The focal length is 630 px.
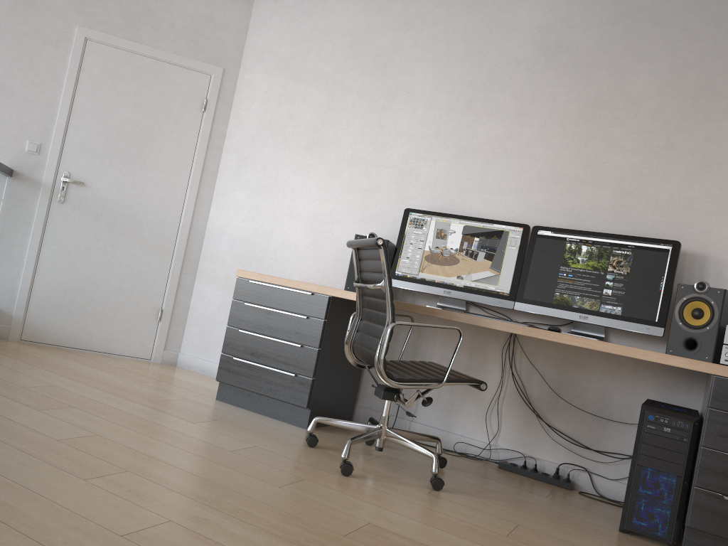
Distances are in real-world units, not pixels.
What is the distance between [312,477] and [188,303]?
7.59 feet

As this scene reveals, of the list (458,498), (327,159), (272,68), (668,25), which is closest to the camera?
(458,498)

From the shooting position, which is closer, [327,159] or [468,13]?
[468,13]

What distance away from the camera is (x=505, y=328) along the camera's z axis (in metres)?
2.83

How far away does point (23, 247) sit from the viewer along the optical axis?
4.14 meters

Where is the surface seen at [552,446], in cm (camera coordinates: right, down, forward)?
(97, 89, 324)

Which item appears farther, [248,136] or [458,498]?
[248,136]

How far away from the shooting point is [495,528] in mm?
2303

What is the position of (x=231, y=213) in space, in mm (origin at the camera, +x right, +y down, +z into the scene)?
(-925, -414, 4397)

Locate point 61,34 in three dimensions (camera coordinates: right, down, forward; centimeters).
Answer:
(-200, -158, 418)

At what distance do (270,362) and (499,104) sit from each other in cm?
194

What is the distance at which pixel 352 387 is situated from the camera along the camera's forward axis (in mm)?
3650

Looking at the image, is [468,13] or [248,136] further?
[248,136]

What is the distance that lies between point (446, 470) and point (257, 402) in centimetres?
109

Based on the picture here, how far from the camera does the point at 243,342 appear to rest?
348 cm

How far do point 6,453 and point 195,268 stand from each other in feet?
8.12

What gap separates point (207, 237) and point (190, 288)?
1.24 ft

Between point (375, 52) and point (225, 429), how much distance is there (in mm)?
2497

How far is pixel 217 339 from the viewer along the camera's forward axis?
4.31 metres

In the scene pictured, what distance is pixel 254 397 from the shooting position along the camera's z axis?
3.45m

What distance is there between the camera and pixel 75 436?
2398 millimetres

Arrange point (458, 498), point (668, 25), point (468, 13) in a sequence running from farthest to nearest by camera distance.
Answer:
1. point (468, 13)
2. point (668, 25)
3. point (458, 498)

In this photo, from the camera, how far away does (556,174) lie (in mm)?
3410
